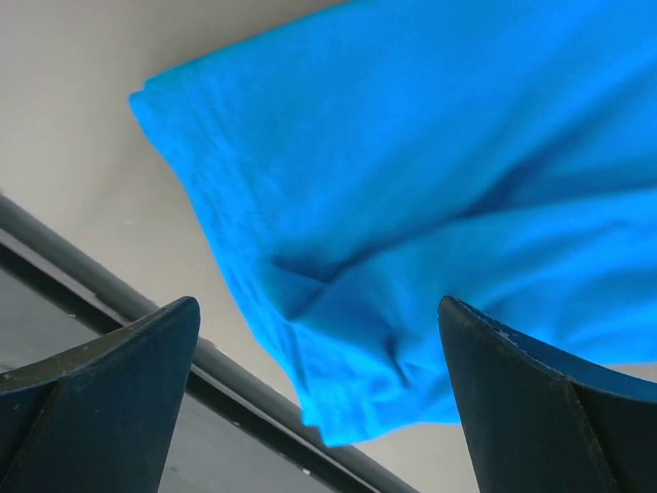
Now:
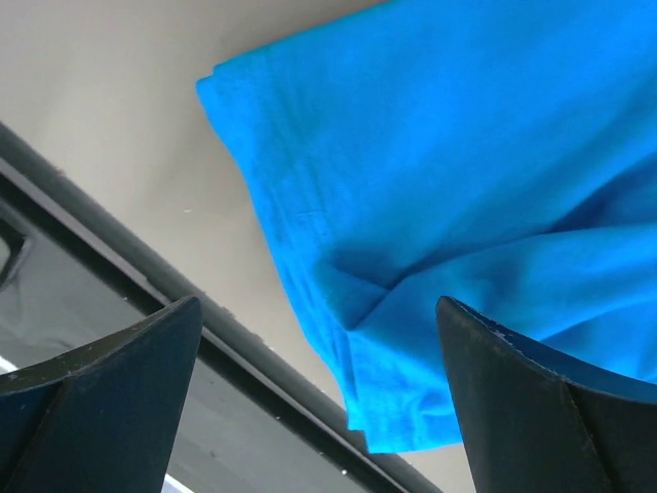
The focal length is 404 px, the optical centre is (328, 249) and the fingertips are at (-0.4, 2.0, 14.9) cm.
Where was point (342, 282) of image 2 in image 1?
[283, 279]
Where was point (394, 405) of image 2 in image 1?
[344, 395]
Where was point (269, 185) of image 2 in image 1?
[207, 192]
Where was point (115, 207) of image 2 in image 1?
[57, 225]
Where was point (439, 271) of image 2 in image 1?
[372, 262]
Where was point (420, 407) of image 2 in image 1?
[369, 395]
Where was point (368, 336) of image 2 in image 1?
[309, 327]
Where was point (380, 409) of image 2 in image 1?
[331, 401]
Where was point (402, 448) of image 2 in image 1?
[357, 438]
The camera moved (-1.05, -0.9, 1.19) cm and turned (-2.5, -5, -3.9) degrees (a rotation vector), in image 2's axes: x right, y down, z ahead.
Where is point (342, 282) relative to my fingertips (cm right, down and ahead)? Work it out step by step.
Match in image 1: (283, 279)
Lens distortion: small
Corrected for the turn = (283, 279) rotated by (2.5, 5, 3.9) degrees = (317, 259)
Disparity in x = 317 − 342 = -25 px
Pixels from centre = 317 − 328 = -11 px
Depth = (focal length × move right − pixels from centre × move ahead) / disparity = (404 × (-1.05) − (-11) × 1.19) / (-25) = (-424.2 − (-13.09)) / (-25) = -411.11 / (-25) = 16.4 cm
Right of the camera = (x − centre x) × depth / focal length = (342 − 328) × 16.4 / 404 = 0.6 cm
Down from the camera = (y − centre y) × depth / focal length = (282 − 249) × 16.4 / 404 = 1.3 cm
Offset = (right, down, depth) − fingertips = (0.6, 1.3, 16.4) − (-0.4, 2.0, 14.9) = (1.0, -0.7, 1.5) cm
Between the fingers? maybe
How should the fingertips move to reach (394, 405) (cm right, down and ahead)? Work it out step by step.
Match in image 1: (344, 395)
Lens distortion: small
Corrected for the turn = (344, 395) rotated by (2.5, 5, 3.9) degrees = (370, 378)
Disparity in y = 378 − 405 = -27 px
Pixels from centre = 378 − 249 = 129 px
Depth = (focal length × move down − pixels from centre × move ahead) / disparity = (404 × (-0.9) − 129 × 1.19) / (-27) = (-363.6 − 153.51) / (-27) = -517.11 / (-27) = 19.2 cm
Right of the camera = (x − centre x) × depth / focal length = (394 − 328) × 19.2 / 404 = 3.1 cm
Down from the camera = (y − centre y) × depth / focal length = (405 − 249) × 19.2 / 404 = 7.4 cm
Offset = (right, down, depth) − fingertips = (3.1, 7.4, 19.2) − (-0.4, 2.0, 14.9) = (3.5, 5.4, 4.3) cm
Between the fingers? no
